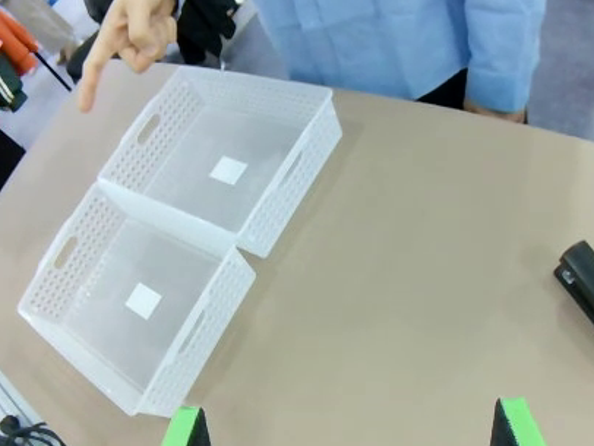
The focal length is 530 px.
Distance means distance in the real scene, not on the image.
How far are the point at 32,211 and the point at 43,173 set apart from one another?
0.088 meters

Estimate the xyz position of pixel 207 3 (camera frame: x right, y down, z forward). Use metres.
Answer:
(-0.415, -0.988, 2.240)

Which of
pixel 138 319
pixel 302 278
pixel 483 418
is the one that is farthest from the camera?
pixel 138 319

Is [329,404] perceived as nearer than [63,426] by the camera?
Yes

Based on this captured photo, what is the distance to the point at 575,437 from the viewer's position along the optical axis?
0.390 metres

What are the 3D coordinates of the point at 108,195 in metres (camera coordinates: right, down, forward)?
(-0.267, -0.042, 0.725)

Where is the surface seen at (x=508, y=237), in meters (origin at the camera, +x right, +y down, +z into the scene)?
(0.214, 0.013, 0.511)

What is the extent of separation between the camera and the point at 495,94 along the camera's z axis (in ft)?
1.977

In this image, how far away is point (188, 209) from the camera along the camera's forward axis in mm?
714

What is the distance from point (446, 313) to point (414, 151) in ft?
0.680

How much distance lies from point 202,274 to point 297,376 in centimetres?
19.1

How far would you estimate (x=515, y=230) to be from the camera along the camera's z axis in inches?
20.17

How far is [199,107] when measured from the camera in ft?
2.662

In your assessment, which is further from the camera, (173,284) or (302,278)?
(173,284)

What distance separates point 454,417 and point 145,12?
0.510m

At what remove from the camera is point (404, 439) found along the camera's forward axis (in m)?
0.455

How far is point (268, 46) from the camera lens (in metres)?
2.399

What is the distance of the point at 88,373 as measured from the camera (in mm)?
554

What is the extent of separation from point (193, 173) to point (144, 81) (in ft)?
1.010

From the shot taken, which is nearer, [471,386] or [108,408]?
[471,386]

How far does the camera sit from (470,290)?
50.2 cm

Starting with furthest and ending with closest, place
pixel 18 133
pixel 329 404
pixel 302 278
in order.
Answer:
pixel 18 133, pixel 302 278, pixel 329 404

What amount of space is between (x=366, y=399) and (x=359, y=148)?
0.307 m
